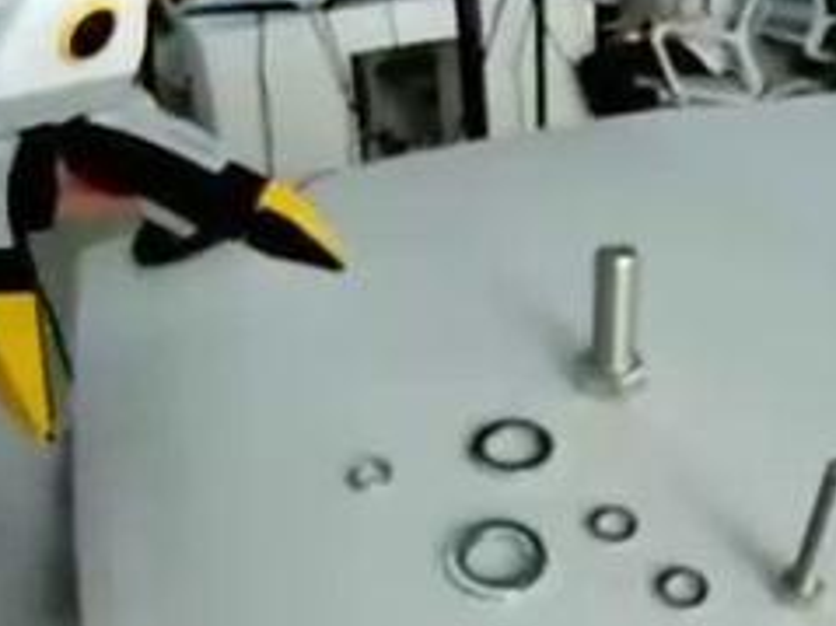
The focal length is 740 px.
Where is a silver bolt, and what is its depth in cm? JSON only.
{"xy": [610, 368], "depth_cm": 33.0}
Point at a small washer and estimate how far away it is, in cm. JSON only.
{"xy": [508, 445], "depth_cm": 31.1}
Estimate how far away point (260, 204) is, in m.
0.29
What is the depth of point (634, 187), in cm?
55.1
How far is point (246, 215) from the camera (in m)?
0.29
